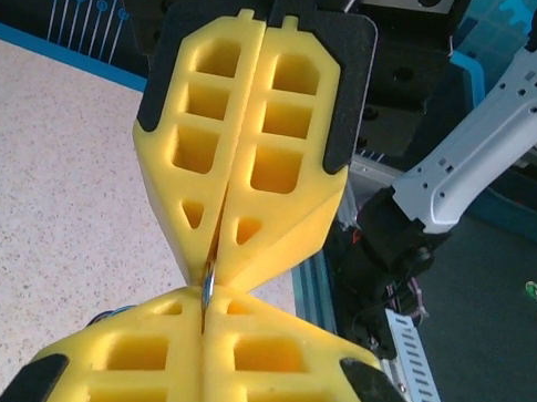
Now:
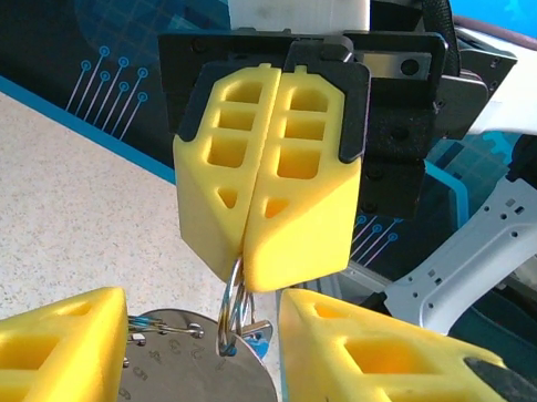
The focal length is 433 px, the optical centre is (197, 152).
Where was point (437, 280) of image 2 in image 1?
[449, 168]
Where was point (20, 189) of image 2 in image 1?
[7, 128]
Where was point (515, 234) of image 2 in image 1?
[534, 109]
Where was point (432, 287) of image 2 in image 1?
[443, 176]
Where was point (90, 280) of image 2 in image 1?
[89, 209]
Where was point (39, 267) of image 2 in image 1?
[35, 203]
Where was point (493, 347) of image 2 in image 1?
[512, 225]
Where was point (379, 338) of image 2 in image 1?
on the gripper
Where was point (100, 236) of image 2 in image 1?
[96, 165]
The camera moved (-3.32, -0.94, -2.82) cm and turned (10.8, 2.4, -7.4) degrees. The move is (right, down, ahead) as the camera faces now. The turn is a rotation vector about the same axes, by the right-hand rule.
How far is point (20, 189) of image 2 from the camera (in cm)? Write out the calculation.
Same point in image 1: (7, 128)
Lens distortion: small
With the camera's turn undone = (7, 128) rotated by (-10.8, -2.4, 7.4) degrees = (-16, 184)
Parallax in x = -16 − 20 = -36 px
Pixels from centre = -16 − 197 = -213 px
Depth = (focal length × move right − pixels from centre × move ahead) / parallax = (433 × (-3.32) − (-213) × (-2.82)) / (-36) = (-1437.56 − 600.66) / (-36) = -2038.22 / (-36) = 56.6 cm
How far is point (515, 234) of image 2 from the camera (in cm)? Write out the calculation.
Same point in image 1: (534, 109)
Lens distortion: too large to triangulate
Estimated depth ≈ 41.4 cm
